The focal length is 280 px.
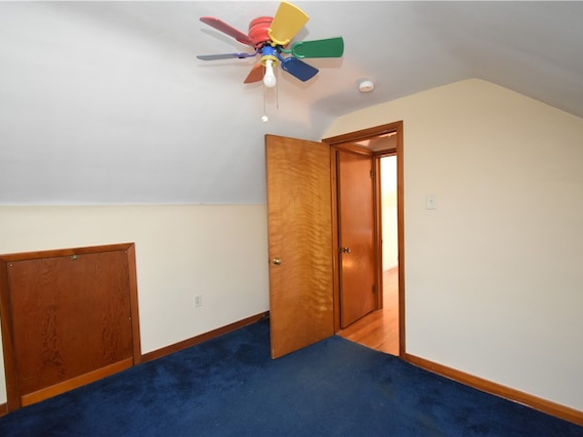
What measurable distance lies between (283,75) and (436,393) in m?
2.50

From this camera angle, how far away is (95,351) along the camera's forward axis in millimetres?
2240

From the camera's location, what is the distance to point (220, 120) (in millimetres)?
2153

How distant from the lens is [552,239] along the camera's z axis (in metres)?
1.70

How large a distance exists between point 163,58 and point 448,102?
1.99m

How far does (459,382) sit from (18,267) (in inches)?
129

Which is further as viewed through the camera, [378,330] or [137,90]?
[378,330]

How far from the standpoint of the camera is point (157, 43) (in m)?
1.47

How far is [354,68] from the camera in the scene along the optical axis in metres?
1.79

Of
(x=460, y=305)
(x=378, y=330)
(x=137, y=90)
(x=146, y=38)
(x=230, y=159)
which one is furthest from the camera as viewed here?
(x=378, y=330)

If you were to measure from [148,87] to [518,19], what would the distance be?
185cm

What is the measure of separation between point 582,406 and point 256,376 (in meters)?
2.12

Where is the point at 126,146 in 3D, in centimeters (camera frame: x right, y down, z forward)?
(-115, -50, 195)

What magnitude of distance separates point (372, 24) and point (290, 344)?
2447 millimetres

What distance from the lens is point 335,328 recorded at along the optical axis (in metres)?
2.91

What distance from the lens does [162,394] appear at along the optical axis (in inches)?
79.5

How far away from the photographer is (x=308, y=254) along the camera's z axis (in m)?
2.64

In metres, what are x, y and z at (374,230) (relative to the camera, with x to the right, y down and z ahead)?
(1.06, 0.16, 3.49)

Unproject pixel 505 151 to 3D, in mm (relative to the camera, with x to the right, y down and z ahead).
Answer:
(1461, -453, 1846)

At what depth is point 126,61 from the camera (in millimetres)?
1526

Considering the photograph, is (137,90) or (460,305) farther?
(460,305)

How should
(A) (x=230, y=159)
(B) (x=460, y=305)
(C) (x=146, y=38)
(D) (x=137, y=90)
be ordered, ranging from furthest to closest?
(A) (x=230, y=159)
(B) (x=460, y=305)
(D) (x=137, y=90)
(C) (x=146, y=38)

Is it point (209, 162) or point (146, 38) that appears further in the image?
point (209, 162)
